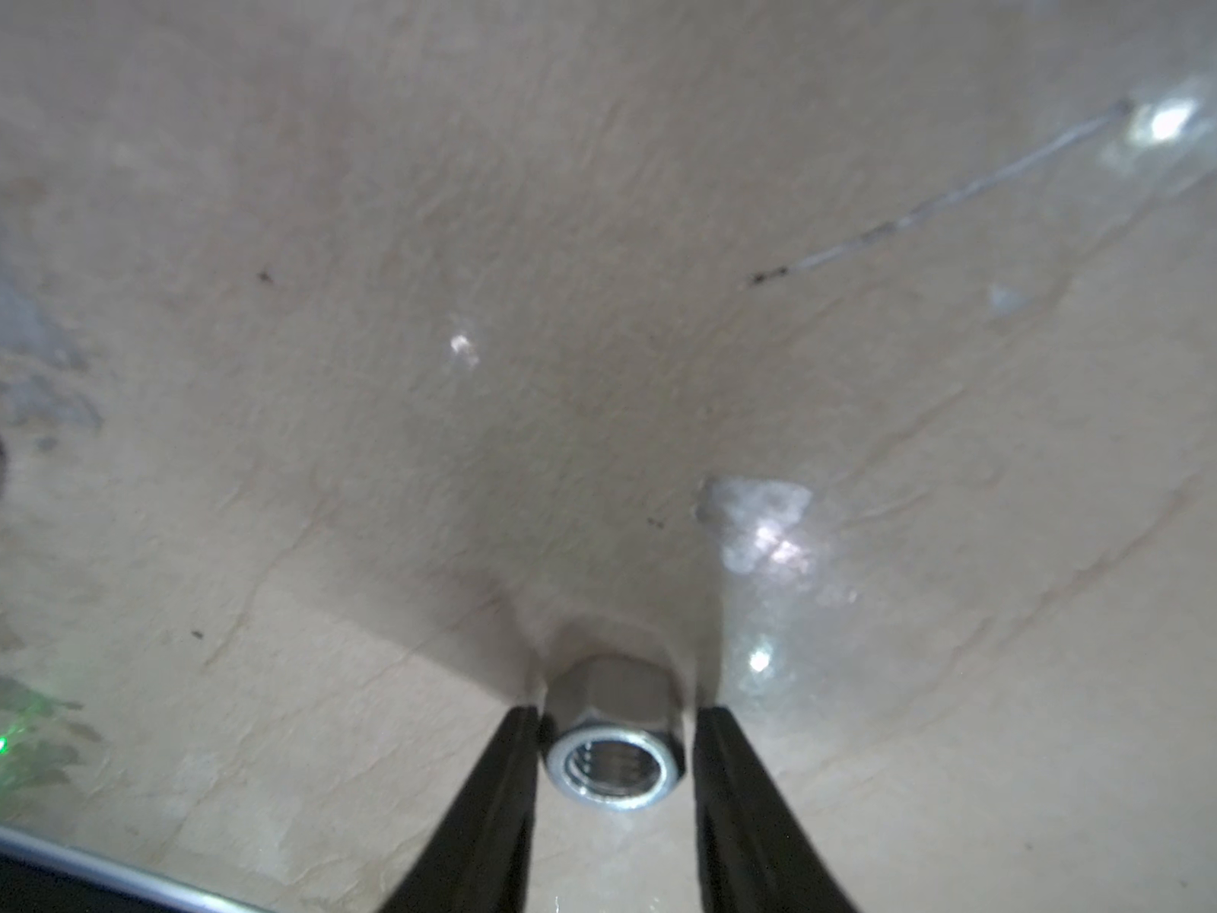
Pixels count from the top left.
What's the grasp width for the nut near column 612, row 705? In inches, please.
0.9in or so.
